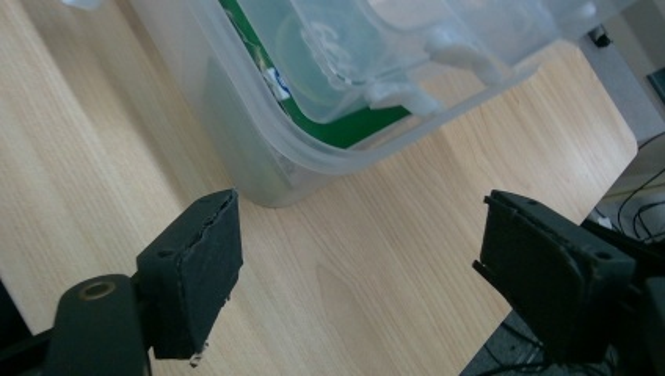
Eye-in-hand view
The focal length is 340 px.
The range from the camera to the surface at (396, 216) is 24.8 centimeters.
From where the picture was taken, the surface at (258, 254) is about 20.0 centimeters away.
From the look of it, the surface at (39, 318) is 14.9 centimeters from the camera.
In the real scene, the surface at (258, 254) and the surface at (232, 351) are separated by 5.2 centimeters, point to point.
Of the surface at (640, 121) and the surface at (247, 301), the one sitting further away is the surface at (640, 121).
